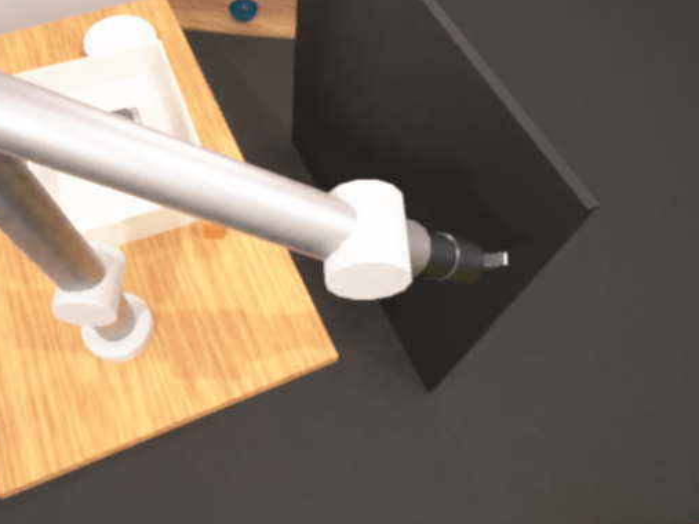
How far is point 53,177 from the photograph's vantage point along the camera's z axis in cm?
104.2

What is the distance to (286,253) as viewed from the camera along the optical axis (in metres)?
1.025

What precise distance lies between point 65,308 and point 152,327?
20.3 cm

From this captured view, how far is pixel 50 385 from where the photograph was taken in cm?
86.6

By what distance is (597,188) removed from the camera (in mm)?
2079

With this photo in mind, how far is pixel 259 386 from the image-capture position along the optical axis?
907 mm

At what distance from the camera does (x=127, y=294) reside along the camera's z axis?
0.916 m

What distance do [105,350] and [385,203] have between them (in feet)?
1.805

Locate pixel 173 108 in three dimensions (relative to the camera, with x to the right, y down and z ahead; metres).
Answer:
(-0.365, -0.318, 1.151)

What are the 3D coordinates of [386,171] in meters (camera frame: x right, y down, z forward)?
(0.087, -0.217, 1.389)

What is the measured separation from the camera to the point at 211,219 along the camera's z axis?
1.698 ft

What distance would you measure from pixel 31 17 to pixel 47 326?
2.785 feet

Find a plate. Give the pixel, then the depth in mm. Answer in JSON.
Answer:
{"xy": [117, 35], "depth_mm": 1231}

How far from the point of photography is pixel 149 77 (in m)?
1.183

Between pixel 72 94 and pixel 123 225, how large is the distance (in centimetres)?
39.3
